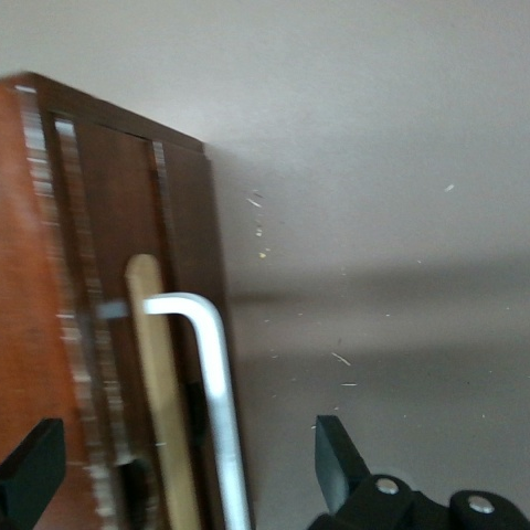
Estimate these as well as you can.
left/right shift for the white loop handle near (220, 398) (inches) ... 0.5 to the right
